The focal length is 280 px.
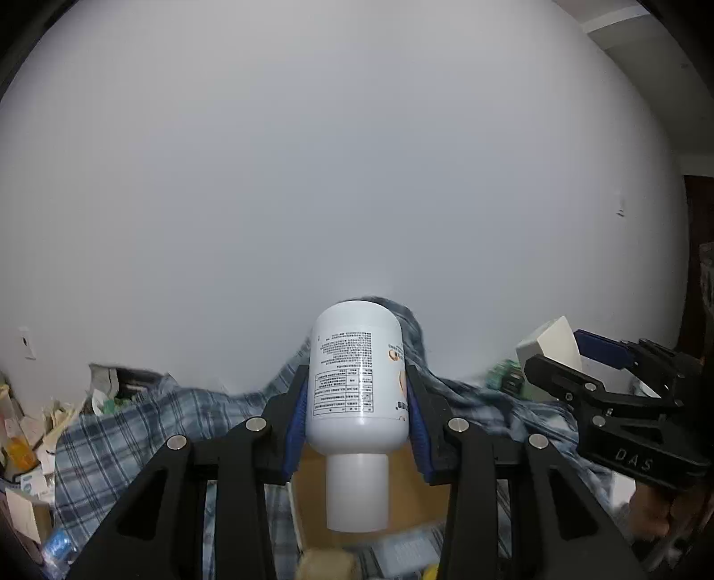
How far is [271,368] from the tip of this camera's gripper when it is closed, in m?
0.42

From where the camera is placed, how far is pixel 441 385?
15.70 inches

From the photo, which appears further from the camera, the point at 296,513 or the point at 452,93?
the point at 452,93

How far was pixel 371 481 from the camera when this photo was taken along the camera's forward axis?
0.08 m

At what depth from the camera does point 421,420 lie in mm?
80

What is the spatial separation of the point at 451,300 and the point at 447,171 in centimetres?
27.3

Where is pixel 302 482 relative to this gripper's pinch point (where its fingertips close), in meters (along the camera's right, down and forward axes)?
(-0.077, 0.225, 0.194)

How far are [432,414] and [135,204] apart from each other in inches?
23.08

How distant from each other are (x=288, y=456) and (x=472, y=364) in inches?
24.87

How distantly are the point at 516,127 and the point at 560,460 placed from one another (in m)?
0.75

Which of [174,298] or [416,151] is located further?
[416,151]

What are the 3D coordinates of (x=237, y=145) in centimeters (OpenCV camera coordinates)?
(-21.6, -28.2, 40.6)

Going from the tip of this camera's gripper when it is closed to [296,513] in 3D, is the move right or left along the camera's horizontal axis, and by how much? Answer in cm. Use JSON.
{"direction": "left", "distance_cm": 7.0}

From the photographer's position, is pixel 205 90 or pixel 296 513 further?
pixel 205 90

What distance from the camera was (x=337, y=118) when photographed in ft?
1.42

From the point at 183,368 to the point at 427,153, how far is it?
654 millimetres

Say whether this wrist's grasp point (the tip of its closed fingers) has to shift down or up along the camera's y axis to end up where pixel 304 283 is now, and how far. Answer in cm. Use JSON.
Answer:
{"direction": "up", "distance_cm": 6.7}

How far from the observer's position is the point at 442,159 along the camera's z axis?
19.38 inches

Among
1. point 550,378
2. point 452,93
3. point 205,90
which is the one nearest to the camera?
point 550,378

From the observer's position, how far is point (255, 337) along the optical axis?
0.49 metres

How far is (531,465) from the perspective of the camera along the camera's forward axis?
5.3 centimetres

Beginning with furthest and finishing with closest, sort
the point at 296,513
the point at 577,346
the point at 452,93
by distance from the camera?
the point at 452,93 > the point at 296,513 > the point at 577,346

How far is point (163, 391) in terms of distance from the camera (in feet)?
1.16

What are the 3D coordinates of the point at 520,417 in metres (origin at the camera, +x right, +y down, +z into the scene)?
(0.262, 0.186, 0.352)

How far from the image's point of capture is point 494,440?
0.07 metres

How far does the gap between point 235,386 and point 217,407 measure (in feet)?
0.41

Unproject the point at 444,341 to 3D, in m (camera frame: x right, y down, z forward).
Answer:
(0.194, 0.088, 0.580)
